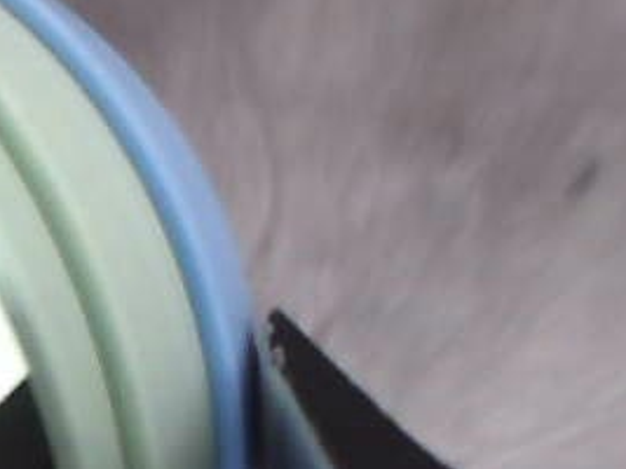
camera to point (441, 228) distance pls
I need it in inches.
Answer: 8.3
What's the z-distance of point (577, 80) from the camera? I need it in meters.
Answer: 0.203
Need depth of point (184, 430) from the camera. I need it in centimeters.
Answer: 10.8
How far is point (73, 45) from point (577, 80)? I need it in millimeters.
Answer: 114
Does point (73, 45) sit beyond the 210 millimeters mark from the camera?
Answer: no
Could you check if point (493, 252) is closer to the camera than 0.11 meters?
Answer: no
